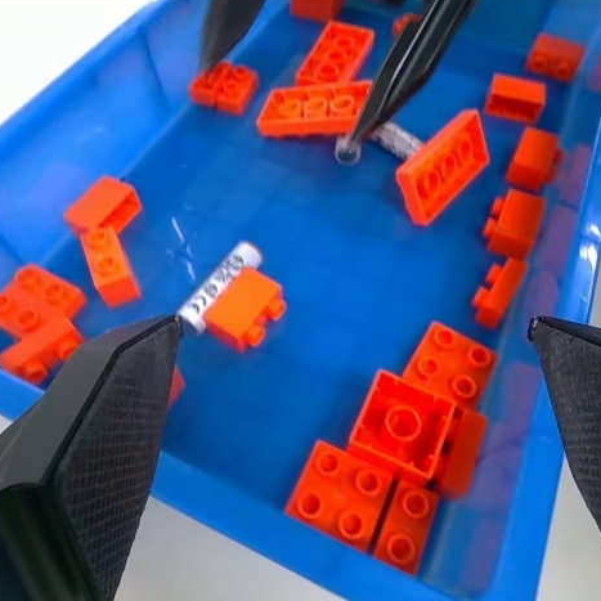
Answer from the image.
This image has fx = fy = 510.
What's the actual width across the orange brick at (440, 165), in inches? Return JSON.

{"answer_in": 1.2}

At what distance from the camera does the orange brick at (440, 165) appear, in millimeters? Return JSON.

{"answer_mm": 250}

